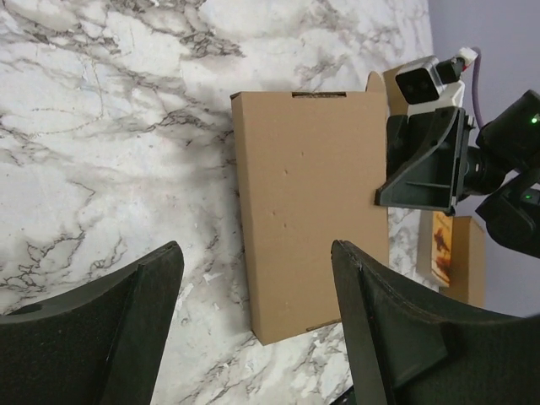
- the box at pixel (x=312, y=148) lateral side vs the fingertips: Right.
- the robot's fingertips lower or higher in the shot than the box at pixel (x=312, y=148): Lower.
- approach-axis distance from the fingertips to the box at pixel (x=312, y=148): 4.8 in.
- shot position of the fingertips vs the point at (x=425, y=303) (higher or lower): Higher.
